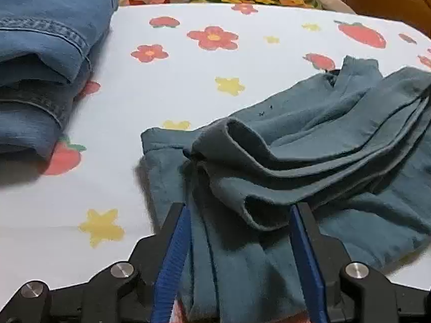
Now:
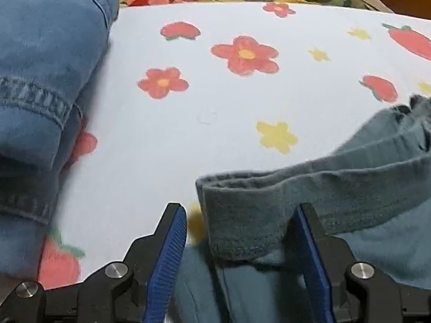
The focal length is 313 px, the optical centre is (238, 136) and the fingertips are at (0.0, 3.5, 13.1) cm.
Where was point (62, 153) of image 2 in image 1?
[77, 84]
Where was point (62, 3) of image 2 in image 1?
out of view
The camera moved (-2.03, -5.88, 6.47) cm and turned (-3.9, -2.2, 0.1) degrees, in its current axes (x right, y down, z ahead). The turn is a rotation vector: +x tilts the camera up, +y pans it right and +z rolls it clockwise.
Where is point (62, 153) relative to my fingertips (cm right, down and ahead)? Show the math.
In image 1: (77, 84)
Lens distortion: too large to triangulate
Depth ≈ 13.6 cm
Right of the camera ≈ -8.6 cm
Down from the camera ≈ 0.9 cm
Offset = (right, down, depth) − fingertips = (-8.6, 0.9, 13.6) − (0.0, 3.5, 13.1) = (-8.6, -2.6, 0.5) cm
Between the fingers? no
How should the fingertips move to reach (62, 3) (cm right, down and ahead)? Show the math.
In image 1: out of view, so can't triangulate
Depth ≈ 12.3 cm
Right of the camera ≈ -8.5 cm
Down from the camera ≈ -6.4 cm
Offset = (right, down, depth) − fingertips = (-8.5, -6.4, 12.3) − (0.0, 3.5, 13.1) = (-8.5, -9.9, -0.8) cm
Between the fingers? no
